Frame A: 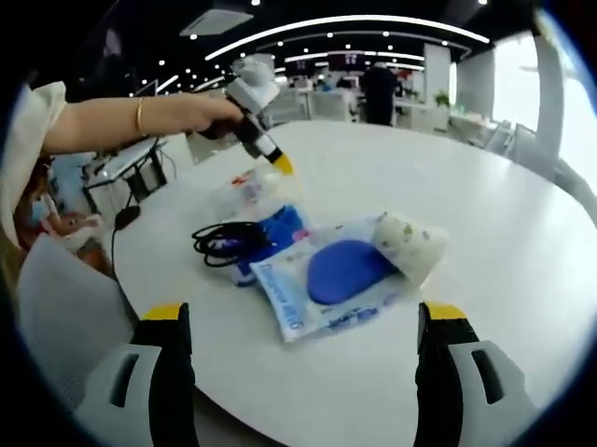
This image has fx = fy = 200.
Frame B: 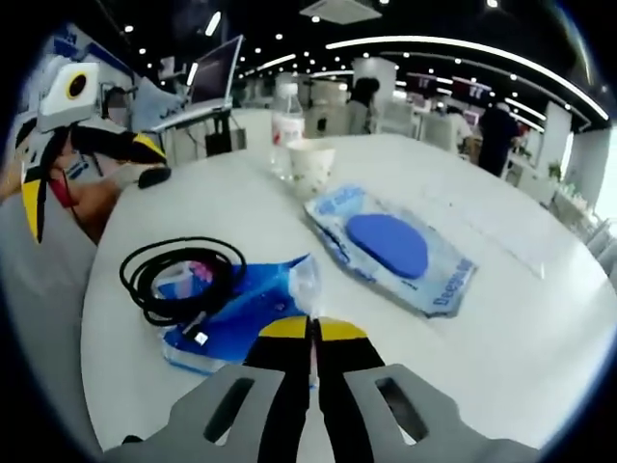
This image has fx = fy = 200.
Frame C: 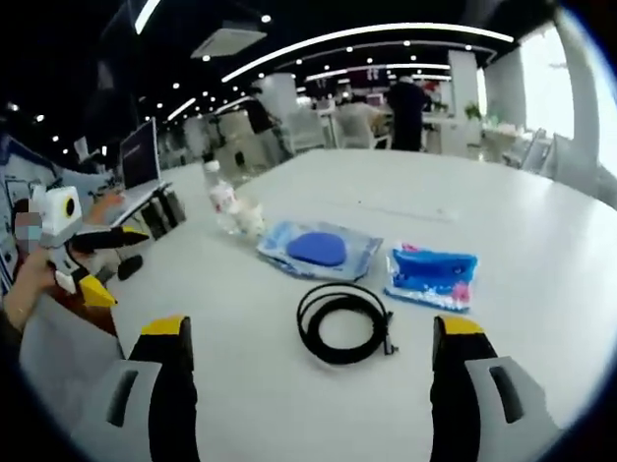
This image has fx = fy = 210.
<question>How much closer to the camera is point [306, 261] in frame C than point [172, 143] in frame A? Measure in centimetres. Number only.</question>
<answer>122.9</answer>
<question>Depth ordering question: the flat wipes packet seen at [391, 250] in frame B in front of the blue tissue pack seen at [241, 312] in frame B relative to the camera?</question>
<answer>No</answer>
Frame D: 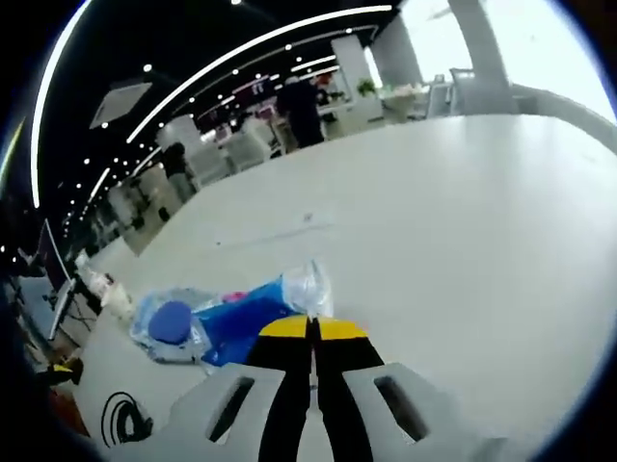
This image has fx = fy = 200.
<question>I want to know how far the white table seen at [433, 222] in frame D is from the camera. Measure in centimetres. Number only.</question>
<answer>23.2</answer>
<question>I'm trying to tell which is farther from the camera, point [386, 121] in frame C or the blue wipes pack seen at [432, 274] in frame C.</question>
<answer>point [386, 121] in frame C</answer>
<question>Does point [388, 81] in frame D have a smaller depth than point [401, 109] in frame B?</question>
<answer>No</answer>
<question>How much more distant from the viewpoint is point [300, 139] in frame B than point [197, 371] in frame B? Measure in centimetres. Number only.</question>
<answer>20.0</answer>
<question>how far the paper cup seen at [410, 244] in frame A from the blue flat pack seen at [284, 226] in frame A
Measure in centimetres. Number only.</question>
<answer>17.4</answer>
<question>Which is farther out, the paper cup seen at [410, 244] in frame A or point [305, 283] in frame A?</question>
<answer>point [305, 283] in frame A</answer>
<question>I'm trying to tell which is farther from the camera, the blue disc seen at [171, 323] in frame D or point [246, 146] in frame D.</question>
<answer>point [246, 146] in frame D</answer>
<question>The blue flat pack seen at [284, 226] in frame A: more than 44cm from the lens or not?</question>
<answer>No</answer>
